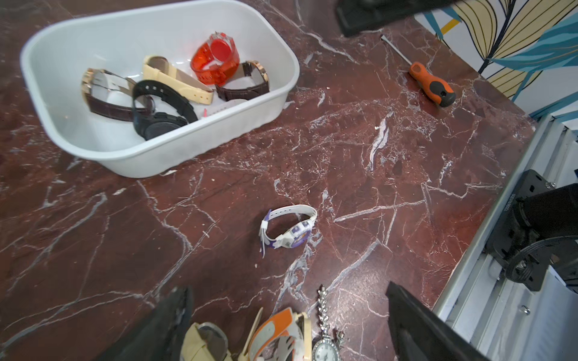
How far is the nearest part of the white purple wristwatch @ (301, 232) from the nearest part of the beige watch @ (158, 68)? ~14.8 centimetres
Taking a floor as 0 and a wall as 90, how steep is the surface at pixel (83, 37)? ~80 degrees
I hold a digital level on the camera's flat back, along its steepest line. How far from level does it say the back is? ~27 degrees
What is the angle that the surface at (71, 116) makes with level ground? ~85 degrees
